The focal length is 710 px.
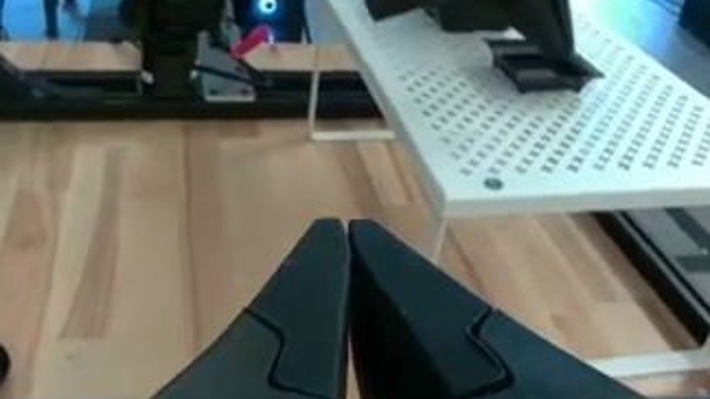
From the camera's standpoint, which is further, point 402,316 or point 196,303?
point 196,303

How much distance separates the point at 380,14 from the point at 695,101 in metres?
0.253

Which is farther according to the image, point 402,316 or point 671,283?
point 671,283

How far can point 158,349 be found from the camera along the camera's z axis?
459mm

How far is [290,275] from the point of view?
0.278 ft

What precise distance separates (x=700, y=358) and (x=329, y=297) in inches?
19.78

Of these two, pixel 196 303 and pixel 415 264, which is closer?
pixel 415 264

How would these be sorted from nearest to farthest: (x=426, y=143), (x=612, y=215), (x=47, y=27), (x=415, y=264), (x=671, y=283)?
(x=415, y=264), (x=426, y=143), (x=671, y=283), (x=612, y=215), (x=47, y=27)

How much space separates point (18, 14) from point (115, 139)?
210.5 centimetres

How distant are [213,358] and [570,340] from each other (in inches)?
19.14

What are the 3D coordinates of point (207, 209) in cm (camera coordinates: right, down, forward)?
(-12.3, 0.8, 58.2)

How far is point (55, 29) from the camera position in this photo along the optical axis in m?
2.529

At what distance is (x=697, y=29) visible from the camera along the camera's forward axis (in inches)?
136.56

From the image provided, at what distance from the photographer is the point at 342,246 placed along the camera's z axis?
9.5cm

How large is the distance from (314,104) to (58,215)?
10.24 inches

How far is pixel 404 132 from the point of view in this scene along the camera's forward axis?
421mm

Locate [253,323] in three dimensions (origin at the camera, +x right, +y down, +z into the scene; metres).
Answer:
(-0.010, 0.012, 0.072)

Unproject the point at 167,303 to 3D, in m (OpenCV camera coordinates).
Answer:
(-0.130, 0.072, 0.492)

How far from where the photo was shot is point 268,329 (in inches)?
2.80

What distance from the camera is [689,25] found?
3.536m

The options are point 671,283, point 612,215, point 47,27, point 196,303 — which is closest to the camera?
point 196,303

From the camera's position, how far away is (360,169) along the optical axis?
0.661 m

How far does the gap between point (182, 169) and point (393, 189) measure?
0.616ft
